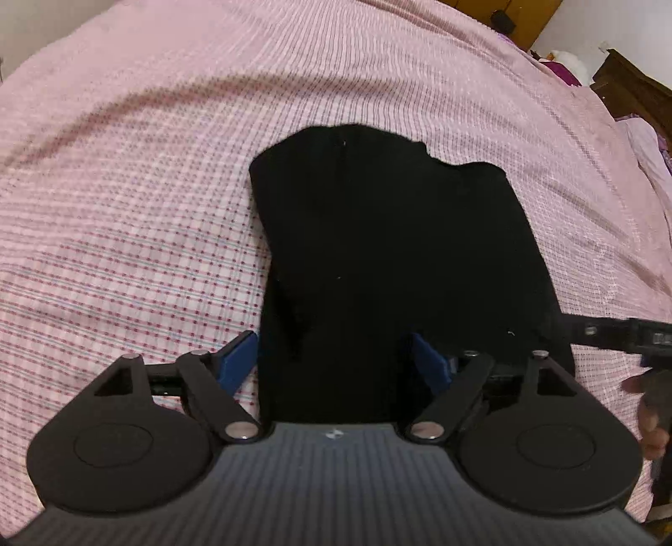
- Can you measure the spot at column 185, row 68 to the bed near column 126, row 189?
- Around 6.2 inches.
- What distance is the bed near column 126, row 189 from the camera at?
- Looks like 7.4 inches.
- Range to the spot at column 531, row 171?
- The camera is 15.3 inches from the spot at column 531, row 171.
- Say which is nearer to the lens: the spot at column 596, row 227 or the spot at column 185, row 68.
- That's the spot at column 185, row 68.
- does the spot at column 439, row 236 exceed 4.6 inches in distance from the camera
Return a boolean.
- True
